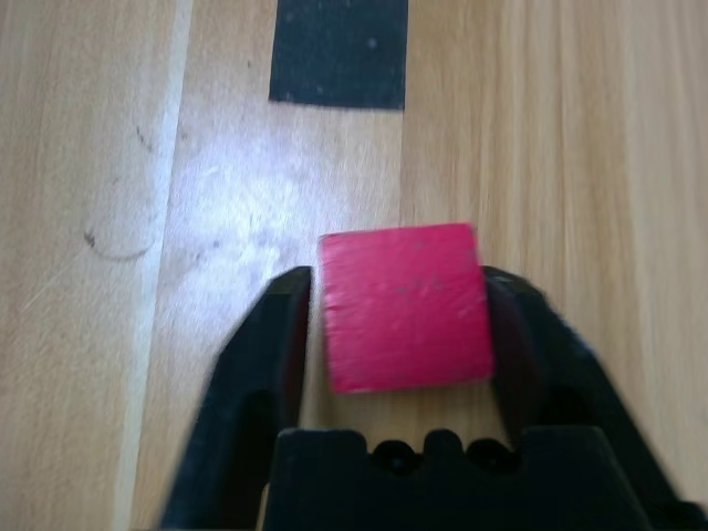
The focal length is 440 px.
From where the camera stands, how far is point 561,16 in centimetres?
16.3

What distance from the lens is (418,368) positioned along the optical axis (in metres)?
0.104

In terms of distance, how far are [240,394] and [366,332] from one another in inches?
1.44

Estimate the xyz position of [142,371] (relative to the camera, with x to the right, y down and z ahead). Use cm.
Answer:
(-6.5, 3.3, 13.7)

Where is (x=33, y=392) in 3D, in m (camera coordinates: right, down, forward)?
(-0.098, 0.039, 0.134)

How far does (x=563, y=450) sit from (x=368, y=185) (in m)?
0.107

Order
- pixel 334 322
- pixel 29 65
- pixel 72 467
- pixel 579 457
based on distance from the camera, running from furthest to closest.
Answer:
pixel 29 65 → pixel 72 467 → pixel 334 322 → pixel 579 457

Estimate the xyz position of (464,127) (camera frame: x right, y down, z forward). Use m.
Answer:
(0.041, -0.049, 0.155)

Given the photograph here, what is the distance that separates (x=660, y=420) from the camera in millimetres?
137

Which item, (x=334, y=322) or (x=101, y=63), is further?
(x=101, y=63)

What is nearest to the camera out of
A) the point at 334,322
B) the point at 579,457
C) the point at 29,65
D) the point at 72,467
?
the point at 579,457

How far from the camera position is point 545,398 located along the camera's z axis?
8.3cm

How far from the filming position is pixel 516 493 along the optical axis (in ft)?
0.183

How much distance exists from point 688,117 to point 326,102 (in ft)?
0.430

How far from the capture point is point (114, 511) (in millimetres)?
129

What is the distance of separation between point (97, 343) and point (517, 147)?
0.510 feet

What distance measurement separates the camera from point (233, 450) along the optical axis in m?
0.071

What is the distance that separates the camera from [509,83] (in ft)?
0.518

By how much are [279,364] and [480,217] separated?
94 mm

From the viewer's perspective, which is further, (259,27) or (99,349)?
(259,27)

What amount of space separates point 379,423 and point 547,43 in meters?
0.149

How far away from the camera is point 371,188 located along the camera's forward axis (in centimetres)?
15.0
